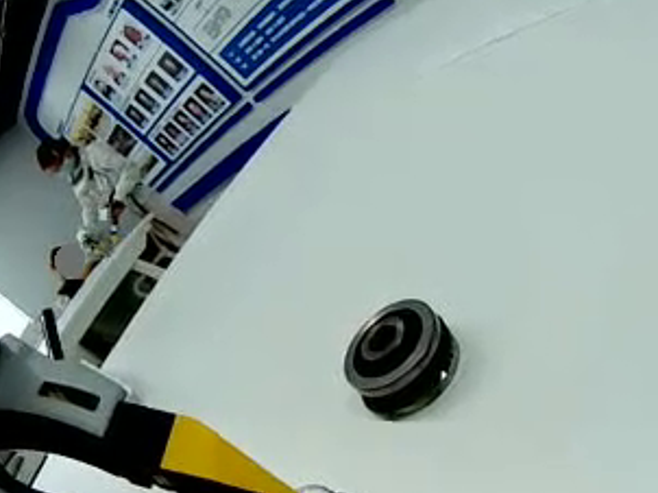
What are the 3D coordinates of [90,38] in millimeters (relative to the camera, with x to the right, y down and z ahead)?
(-1649, -1590, 2779)

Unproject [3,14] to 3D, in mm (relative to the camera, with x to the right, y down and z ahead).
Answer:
(-2371, -1935, 2550)

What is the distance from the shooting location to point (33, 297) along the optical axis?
11.258 ft

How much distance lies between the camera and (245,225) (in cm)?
52.9

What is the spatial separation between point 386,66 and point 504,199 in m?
0.495

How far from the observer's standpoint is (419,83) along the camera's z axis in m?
0.470

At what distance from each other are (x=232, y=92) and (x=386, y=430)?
299.0 centimetres

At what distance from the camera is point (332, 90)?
0.796 m

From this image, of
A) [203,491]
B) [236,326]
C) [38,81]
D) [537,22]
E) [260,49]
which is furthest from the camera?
[38,81]

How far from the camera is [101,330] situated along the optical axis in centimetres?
191.9

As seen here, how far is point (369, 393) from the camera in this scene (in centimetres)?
15.7

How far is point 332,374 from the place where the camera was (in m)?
0.209

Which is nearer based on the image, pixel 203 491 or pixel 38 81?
pixel 203 491

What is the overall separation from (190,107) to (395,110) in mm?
2930

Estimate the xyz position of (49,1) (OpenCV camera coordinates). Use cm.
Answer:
(-194.3, -191.5, 257.5)

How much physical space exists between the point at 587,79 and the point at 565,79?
0.068 feet

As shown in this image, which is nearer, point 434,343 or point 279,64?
point 434,343

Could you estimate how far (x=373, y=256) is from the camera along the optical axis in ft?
0.873

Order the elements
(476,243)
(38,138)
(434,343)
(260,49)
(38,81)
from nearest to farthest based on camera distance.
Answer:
(434,343) < (476,243) < (260,49) < (38,81) < (38,138)

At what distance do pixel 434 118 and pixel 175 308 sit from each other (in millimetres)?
344

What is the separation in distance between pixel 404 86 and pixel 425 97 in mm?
88

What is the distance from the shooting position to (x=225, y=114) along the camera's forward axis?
3.026m
